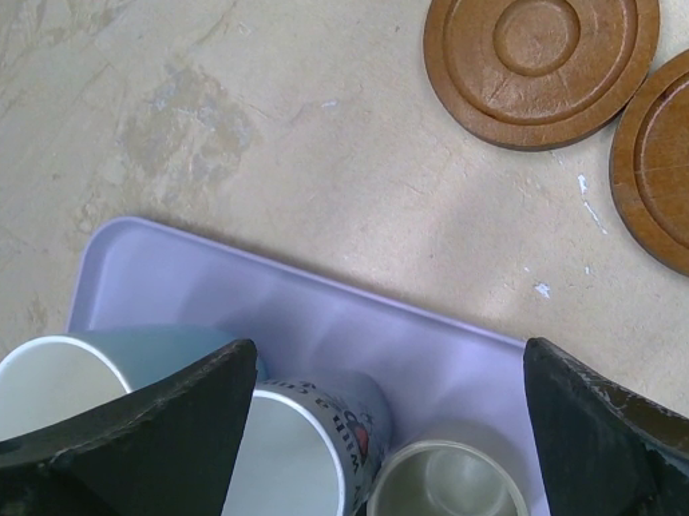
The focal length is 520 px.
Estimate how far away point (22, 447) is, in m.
0.073
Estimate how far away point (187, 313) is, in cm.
30.4
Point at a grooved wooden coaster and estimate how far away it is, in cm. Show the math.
Location: (539, 42)
Edges: (424, 44), (656, 44)
Span in pixels = 656 - 424 = 232 px
Actual span ≈ 10.8 cm
Distance from the camera = focal length · actual span / span in pixels = 520 · 10.8 / 232 = 24.2 cm
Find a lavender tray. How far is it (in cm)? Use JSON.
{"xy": [439, 366], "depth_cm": 26.3}
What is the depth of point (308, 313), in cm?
28.3
